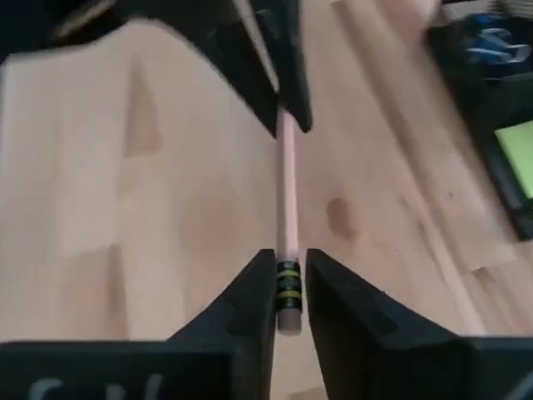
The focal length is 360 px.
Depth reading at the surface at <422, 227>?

25.5 cm

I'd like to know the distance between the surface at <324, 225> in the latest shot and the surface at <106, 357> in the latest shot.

23.0 cm

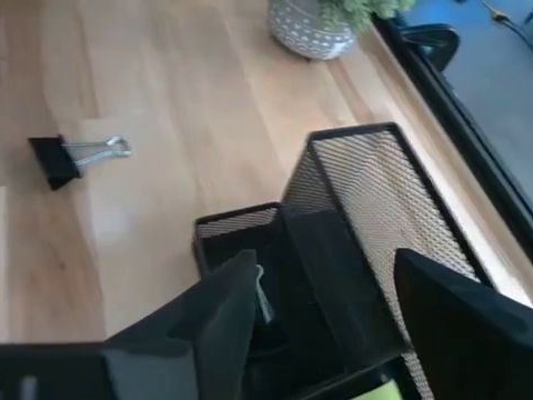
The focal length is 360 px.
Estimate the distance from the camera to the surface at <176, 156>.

26.3 cm

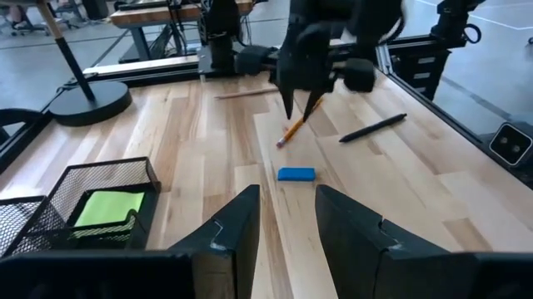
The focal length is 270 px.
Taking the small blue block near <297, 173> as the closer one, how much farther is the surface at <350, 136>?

5.7 cm

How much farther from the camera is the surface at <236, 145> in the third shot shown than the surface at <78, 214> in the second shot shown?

21.9 cm

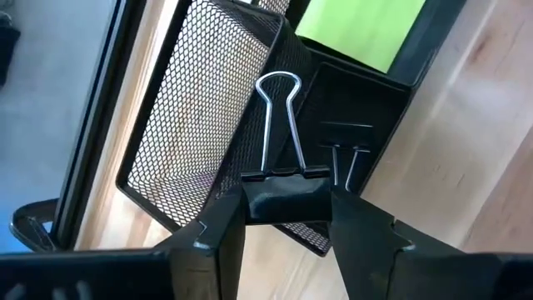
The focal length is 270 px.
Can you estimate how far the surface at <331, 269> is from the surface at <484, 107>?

13.9 cm

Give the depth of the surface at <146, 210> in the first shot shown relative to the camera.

26.5 cm

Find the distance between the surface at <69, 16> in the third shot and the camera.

484.8 cm

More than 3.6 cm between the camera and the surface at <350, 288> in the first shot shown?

yes

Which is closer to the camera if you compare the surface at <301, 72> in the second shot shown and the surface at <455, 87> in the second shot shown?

the surface at <301, 72> in the second shot shown

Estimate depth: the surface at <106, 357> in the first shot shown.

3.4 cm

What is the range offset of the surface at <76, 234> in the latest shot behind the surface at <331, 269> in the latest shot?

11.2 cm

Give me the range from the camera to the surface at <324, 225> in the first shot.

25.7 cm

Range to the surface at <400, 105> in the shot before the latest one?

50.5 cm

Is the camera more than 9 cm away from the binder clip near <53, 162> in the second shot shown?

yes

